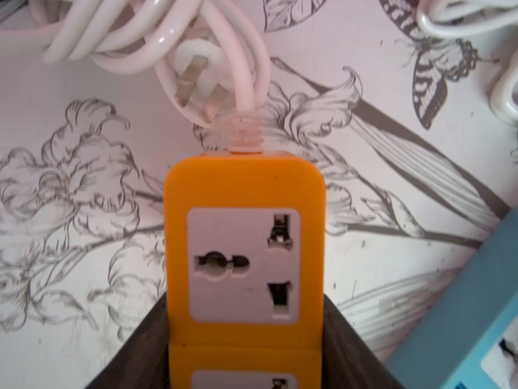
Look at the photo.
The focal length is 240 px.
- measured fingertip distance to the blue power strip at column 494, row 293: 14.3 cm.
